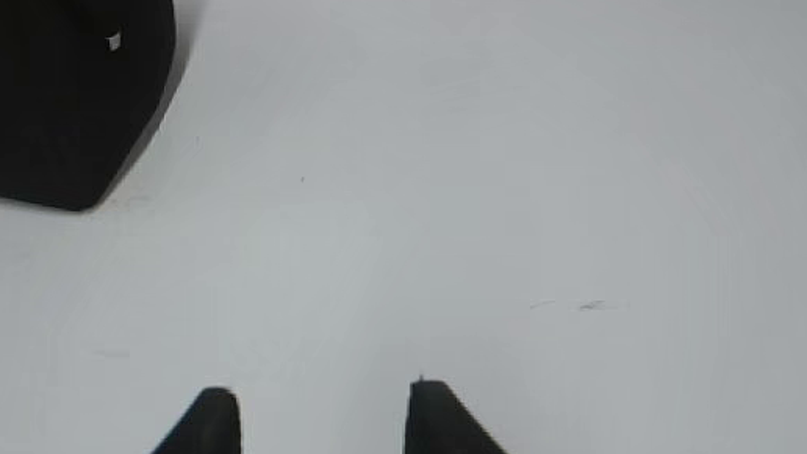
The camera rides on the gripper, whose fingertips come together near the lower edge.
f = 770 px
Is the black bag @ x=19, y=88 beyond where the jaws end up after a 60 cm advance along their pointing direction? No
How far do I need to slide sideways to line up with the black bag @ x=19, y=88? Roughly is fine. 15 cm to the left
